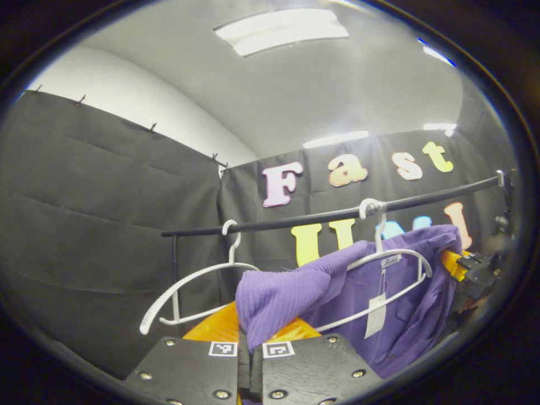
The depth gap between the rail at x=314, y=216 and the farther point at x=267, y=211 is 0.83m.
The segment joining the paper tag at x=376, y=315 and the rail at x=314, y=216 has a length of 0.22m.
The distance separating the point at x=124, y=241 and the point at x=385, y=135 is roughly 1.71m.
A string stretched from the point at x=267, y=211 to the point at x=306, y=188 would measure 0.29m.
